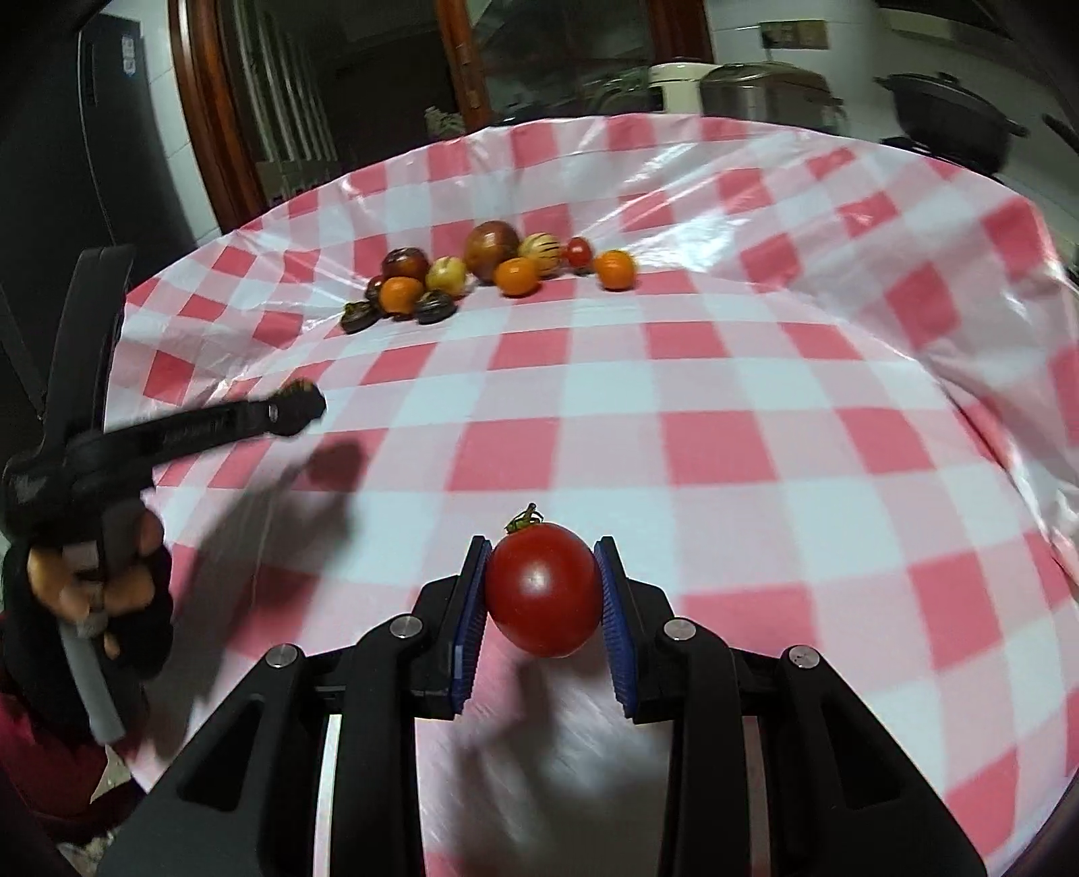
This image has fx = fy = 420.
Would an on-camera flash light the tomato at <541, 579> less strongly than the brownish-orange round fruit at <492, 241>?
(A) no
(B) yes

(A) no

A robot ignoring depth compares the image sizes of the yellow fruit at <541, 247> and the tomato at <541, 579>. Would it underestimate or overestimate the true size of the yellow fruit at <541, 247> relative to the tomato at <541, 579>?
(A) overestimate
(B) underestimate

(B) underestimate

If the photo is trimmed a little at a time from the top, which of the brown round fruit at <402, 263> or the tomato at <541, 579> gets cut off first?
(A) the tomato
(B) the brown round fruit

(B) the brown round fruit

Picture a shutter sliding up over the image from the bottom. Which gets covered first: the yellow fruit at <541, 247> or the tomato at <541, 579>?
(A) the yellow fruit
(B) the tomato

(B) the tomato

